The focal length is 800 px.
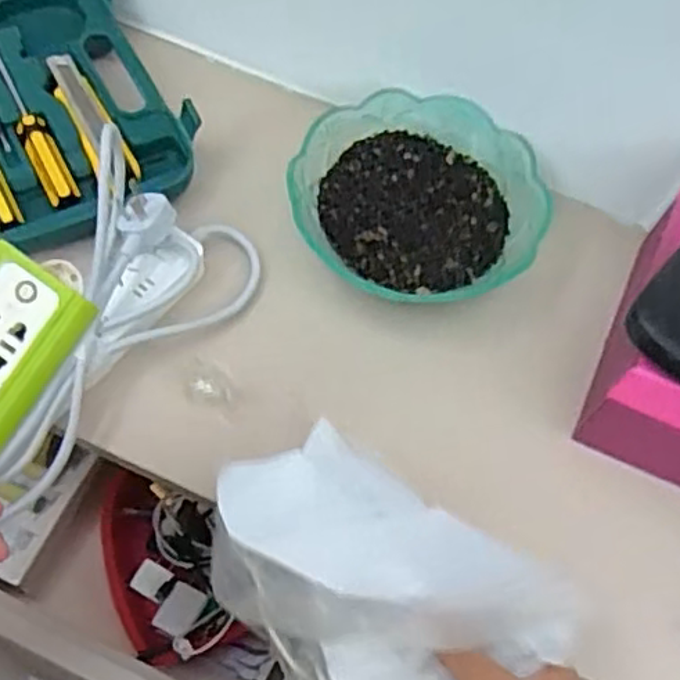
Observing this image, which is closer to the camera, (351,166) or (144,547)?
(351,166)

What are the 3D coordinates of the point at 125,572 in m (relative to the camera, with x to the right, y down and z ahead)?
(-0.201, 0.217, 0.715)

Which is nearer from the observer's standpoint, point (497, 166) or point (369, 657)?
point (369, 657)

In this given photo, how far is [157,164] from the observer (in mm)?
646

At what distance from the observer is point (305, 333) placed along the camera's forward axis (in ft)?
1.87

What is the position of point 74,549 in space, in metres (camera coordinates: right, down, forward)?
(-0.250, 0.195, 0.715)

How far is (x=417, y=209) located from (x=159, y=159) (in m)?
0.20

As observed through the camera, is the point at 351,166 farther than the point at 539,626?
Yes

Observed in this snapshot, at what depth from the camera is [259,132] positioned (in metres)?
0.66

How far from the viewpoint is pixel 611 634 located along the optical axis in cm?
50.1

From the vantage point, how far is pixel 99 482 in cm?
75.4

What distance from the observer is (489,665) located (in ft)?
1.32

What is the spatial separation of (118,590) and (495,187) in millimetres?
471

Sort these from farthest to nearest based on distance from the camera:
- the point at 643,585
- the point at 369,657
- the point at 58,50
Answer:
1. the point at 58,50
2. the point at 643,585
3. the point at 369,657

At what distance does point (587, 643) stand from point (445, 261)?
0.28 metres

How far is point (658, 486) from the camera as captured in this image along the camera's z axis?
0.56 metres

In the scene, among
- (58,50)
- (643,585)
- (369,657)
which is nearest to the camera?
(369,657)

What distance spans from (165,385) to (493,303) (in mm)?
244

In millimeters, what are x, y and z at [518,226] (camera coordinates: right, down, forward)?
(130, -81, 633)

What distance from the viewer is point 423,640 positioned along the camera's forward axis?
41.3 cm

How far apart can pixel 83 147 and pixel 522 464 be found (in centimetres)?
41.3

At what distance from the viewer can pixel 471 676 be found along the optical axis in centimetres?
40.0

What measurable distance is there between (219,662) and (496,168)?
0.48 m
